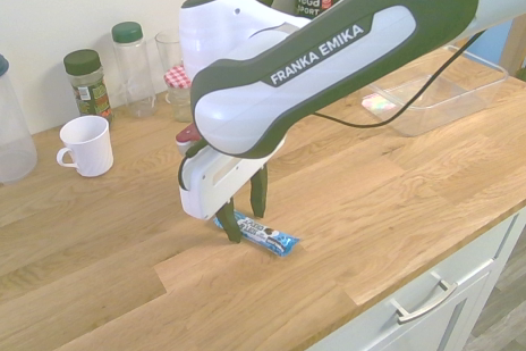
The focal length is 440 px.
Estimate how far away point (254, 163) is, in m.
0.60
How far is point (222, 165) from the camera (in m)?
0.55
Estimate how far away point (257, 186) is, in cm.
65.3
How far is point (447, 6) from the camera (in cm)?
27.4
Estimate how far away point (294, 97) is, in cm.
35.1
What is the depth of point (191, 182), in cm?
52.6
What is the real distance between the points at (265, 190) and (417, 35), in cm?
40.4
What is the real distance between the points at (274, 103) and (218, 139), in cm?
6.7
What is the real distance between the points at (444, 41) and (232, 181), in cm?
33.0
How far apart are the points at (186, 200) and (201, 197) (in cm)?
2.5
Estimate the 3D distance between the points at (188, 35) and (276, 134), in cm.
16.7
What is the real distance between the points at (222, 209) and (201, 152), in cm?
10.5
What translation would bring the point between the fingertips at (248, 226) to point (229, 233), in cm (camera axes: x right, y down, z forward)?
-3.0, 0.4, -3.1
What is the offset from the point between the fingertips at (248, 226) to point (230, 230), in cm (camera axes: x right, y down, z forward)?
-2.9, -0.3, -4.2
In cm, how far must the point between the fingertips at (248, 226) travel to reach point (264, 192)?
5.8
